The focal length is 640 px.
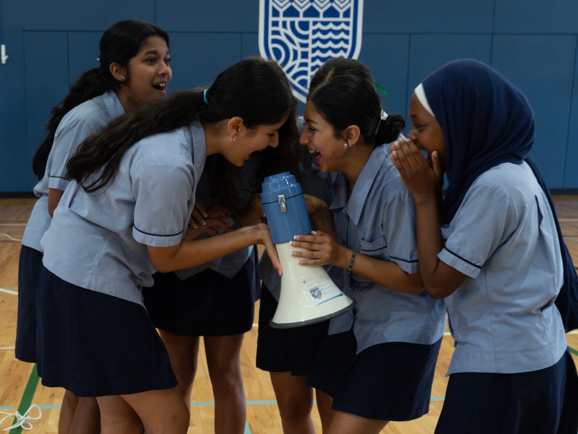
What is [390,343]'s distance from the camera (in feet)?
6.23

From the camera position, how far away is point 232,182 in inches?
86.9

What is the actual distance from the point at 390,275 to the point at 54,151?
1324 mm

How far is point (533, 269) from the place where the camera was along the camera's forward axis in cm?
151

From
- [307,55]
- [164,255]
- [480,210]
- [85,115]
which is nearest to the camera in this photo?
[480,210]

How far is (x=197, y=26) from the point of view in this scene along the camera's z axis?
8905mm

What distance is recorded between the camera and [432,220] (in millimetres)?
1679

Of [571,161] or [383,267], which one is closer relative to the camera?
[383,267]

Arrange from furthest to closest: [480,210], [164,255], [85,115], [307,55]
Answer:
[307,55] > [85,115] > [164,255] > [480,210]

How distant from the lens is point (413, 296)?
1.92 m

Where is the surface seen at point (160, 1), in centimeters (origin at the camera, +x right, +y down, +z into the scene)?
(-176, -295, 878)

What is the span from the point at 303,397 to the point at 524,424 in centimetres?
91

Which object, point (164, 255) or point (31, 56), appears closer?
point (164, 255)

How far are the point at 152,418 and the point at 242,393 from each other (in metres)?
0.72

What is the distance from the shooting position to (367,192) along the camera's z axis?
1916 mm

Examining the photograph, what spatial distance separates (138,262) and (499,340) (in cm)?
103

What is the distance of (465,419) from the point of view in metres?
1.54

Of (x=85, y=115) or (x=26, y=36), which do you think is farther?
(x=26, y=36)

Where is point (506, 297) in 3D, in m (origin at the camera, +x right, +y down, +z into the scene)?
(0.52, 0.19, 1.52)

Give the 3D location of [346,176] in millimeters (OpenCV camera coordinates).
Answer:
(186, -131, 2037)

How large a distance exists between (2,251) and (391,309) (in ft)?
17.2

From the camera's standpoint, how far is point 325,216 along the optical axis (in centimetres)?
206

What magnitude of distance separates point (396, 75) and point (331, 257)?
26.1 feet
